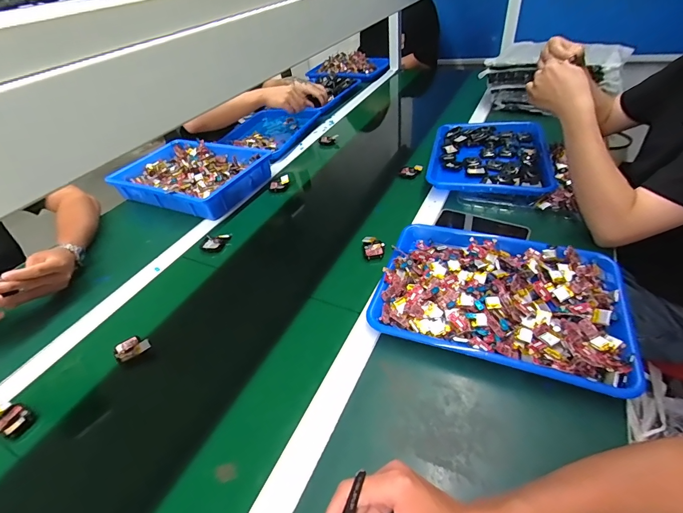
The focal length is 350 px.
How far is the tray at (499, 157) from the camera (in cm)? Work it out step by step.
Edge pixels: (427, 168), (554, 168)
Actual size: about 30.5 cm
Size in pixels = 554 - 427 = 127 px
Depth = focal length * actual size / size in pixels = 350 * 30.5 / 127 = 84.1 cm
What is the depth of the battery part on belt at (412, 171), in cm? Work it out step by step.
Edge pixels: (398, 173), (423, 170)
Actual size: about 6.1 cm
Size in pixels = sqrt((423 - 398)^2 + (173 - 170)^2) = 25 px
Depth = focal length * actual size / size in pixels = 350 * 6.1 / 25 = 85.4 cm
